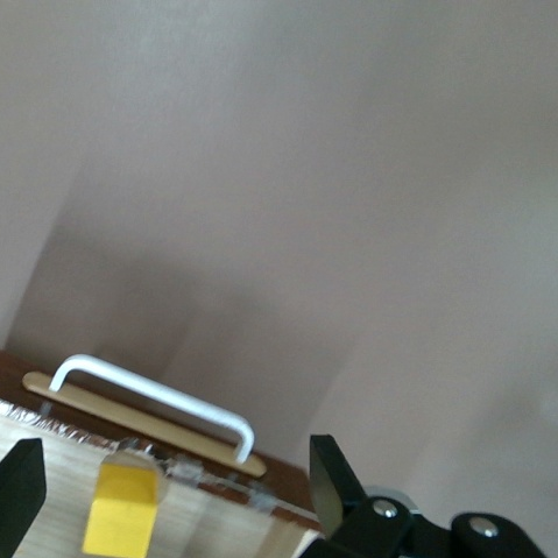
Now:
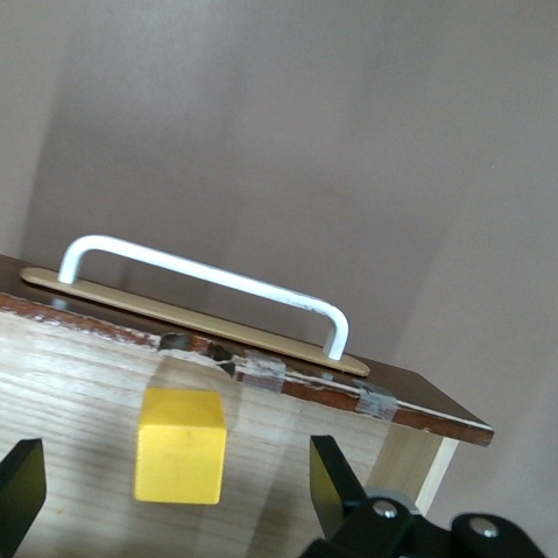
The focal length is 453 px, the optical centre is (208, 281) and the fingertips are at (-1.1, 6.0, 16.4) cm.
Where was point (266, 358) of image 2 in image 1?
[190, 461]
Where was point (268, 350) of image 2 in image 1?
[194, 453]
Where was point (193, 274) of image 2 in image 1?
[147, 392]
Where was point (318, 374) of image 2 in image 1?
[226, 475]
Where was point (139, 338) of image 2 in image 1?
[103, 444]
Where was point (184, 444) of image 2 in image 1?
[124, 515]
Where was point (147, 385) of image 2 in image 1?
[103, 460]
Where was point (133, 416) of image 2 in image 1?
[89, 483]
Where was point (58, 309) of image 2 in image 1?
[46, 414]
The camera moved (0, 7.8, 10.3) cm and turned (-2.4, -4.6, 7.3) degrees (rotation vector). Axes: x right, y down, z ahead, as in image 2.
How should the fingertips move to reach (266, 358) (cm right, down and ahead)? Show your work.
Same point in image 1: (190, 461)
Lens distortion: small
Corrected for the turn = (190, 461) rotated by (2.4, 4.6, -7.3) degrees = (248, 438)
Shift in y = 438 − 358 = 80 px
Pixels from centre = 438 − 281 = 157 px
Depth = (focal length × move down − pixels from centre × move ahead) / shift = (453 × 7.8 − 157 × 10.3) / 80 = (3533.4 − 1617.1) / 80 = 1916.3 / 80 = 24.0 cm
Right of the camera = (x − centre x) × depth / focal length = (266 − 208) × 24.0 / 453 = 3.1 cm
Down from the camera = (y − centre y) × depth / focal length = (358 − 281) × 24.0 / 453 = 4.1 cm
Offset = (right, down, depth) − fingertips = (3.1, 4.1, 24.0) − (-1.1, 6.0, 16.4) = (4.2, -1.9, 7.6) cm
Between the fingers? no
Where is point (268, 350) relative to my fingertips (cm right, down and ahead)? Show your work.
Same point in image 1: (194, 453)
Lens distortion: small
Corrected for the turn = (194, 453) rotated by (2.4, 4.6, -7.3) degrees = (251, 430)
Shift in y = 430 − 350 = 80 px
Pixels from centre = 430 − 281 = 149 px
Depth = (focal length × move down − pixels from centre × move ahead) / shift = (453 × 7.8 − 149 × 10.3) / 80 = (3533.4 − 1534.7) / 80 = 1998.7 / 80 = 25.0 cm
Right of the camera = (x − centre x) × depth / focal length = (268 − 208) × 25.0 / 453 = 3.3 cm
Down from the camera = (y − centre y) × depth / focal length = (350 − 281) × 25.0 / 453 = 3.8 cm
Offset = (right, down, depth) − fingertips = (3.3, 3.8, 25.0) − (-1.1, 6.0, 16.4) = (4.4, -2.2, 8.6) cm
Between the fingers? no
